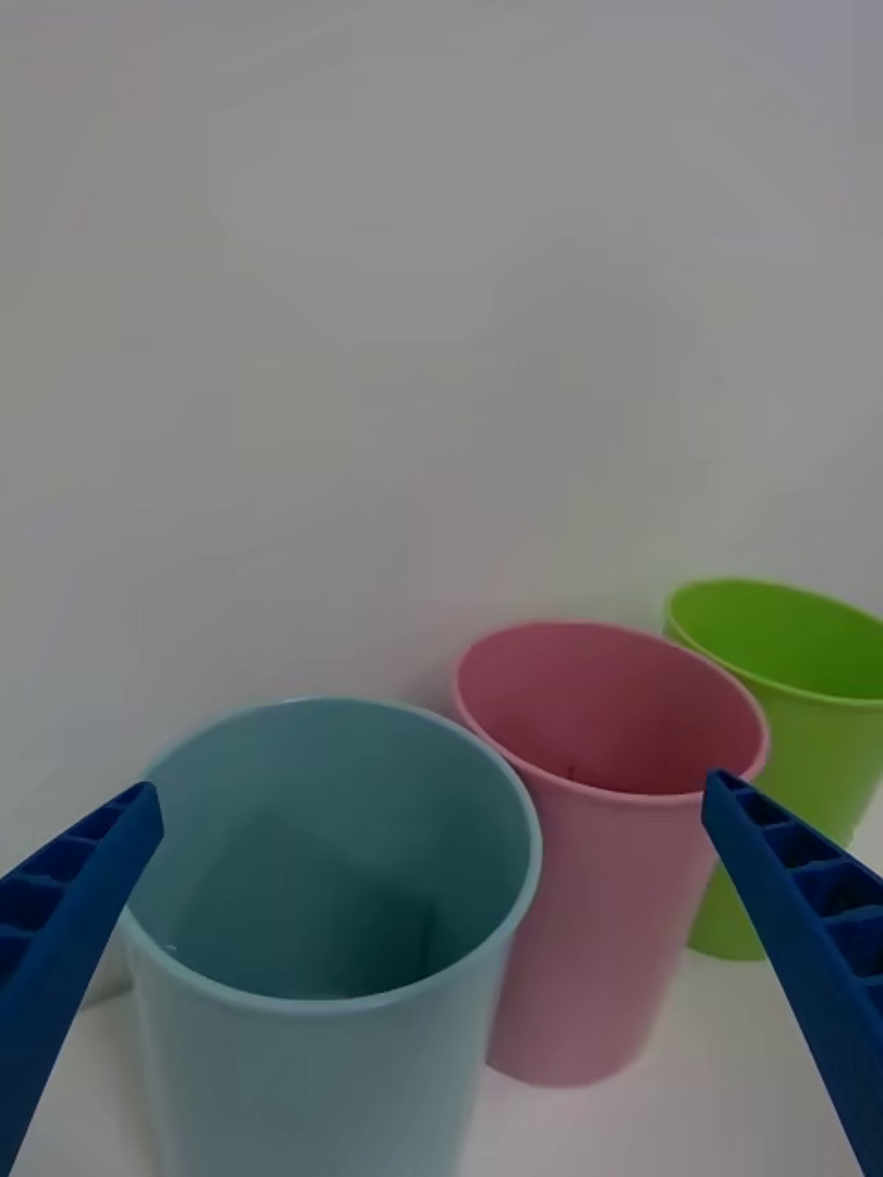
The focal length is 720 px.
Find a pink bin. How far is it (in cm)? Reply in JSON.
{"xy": [615, 754], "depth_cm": 47.7}
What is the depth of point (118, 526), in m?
0.344
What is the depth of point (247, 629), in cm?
39.5
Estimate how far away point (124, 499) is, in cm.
34.1
